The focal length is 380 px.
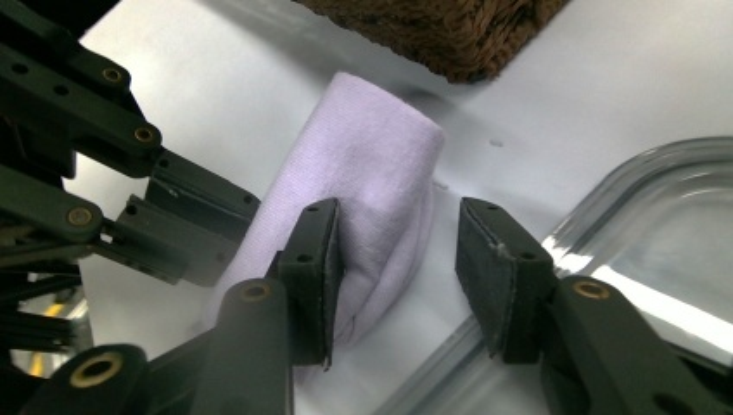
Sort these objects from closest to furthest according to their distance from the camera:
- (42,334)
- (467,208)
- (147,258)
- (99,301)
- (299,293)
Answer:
(299,293), (467,208), (147,258), (99,301), (42,334)

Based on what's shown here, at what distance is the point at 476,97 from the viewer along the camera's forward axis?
0.443 ft

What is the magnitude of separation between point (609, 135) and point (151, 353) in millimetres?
181

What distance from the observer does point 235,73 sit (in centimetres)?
21.4

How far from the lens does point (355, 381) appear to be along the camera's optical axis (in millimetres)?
110

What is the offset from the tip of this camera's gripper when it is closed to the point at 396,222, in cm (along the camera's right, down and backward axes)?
(-0.2, -0.3, 2.3)

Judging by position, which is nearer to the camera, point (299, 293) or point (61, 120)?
point (299, 293)

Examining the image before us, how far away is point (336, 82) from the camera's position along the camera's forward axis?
0.311ft

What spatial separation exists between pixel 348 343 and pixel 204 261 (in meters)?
0.05

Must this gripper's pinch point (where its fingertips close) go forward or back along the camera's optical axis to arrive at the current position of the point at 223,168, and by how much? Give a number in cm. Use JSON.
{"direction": "forward", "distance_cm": 6.9}

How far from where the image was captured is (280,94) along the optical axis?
187 mm

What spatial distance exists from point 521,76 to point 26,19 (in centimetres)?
14.9

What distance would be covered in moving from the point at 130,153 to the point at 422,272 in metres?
0.09

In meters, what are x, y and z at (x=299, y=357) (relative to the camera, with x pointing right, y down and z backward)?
(-0.012, 0.028, -0.069)

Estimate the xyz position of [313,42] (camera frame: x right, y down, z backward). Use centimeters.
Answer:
(-2.7, -8.5, -19.4)

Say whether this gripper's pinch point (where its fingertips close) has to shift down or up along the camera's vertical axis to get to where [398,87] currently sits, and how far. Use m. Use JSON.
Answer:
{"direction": "up", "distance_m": 0.055}

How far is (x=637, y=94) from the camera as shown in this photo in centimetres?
11.1

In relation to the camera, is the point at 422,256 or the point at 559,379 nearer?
the point at 559,379

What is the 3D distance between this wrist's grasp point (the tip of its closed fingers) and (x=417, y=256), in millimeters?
12

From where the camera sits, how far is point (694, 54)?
108 millimetres

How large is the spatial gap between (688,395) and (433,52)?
119 millimetres

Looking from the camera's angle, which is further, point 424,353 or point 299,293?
point 424,353

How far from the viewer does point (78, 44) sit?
0.360ft

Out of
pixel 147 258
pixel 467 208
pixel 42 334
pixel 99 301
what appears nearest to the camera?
pixel 467 208

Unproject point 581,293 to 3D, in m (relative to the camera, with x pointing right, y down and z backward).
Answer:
(0.037, 0.015, -0.064)

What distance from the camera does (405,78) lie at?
15.4 cm
